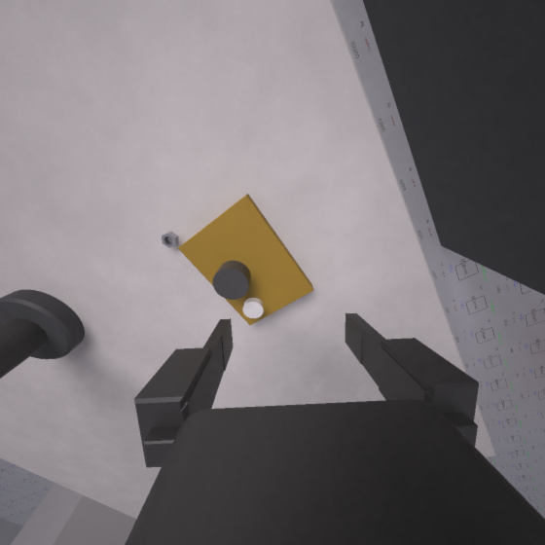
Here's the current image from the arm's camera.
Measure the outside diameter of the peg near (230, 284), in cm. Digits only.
3
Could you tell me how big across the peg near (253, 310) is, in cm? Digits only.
2
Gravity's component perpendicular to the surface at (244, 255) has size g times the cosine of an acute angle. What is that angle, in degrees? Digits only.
0
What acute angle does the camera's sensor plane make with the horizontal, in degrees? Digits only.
26
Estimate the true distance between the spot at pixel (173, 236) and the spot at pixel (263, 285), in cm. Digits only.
10
